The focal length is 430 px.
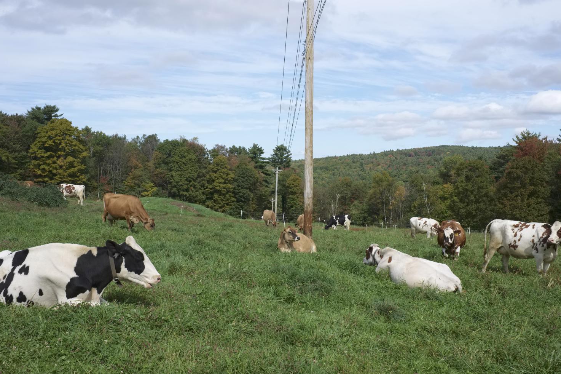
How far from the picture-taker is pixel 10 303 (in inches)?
229

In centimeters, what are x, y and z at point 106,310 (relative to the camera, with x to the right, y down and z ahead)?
(-226, 160, 556)

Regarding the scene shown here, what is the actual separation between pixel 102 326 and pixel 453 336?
4.79 meters

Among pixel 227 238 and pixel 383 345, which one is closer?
pixel 383 345

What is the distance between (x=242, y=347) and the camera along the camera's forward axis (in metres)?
5.23

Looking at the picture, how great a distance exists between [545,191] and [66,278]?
170 feet

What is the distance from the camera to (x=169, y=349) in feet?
16.2

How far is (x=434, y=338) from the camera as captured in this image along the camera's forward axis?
6.04m

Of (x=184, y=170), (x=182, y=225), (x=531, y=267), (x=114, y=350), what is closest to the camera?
(x=114, y=350)

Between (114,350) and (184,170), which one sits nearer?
(114,350)

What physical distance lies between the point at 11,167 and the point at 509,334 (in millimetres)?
64849

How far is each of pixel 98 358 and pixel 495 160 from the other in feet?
246

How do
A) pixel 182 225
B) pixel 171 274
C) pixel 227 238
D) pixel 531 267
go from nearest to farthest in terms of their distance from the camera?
pixel 171 274 → pixel 531 267 → pixel 227 238 → pixel 182 225

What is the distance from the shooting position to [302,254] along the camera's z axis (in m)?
12.4

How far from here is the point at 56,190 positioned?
26820 millimetres

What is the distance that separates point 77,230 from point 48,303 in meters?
8.34

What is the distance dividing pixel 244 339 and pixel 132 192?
7414 centimetres

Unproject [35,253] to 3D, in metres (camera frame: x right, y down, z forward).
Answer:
(-3.50, 0.95, 6.10)

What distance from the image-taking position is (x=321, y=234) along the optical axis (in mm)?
22494

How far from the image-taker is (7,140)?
196 feet

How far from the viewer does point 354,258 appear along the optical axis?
1219 cm

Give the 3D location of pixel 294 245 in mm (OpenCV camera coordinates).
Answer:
(443, 1874, 13722)
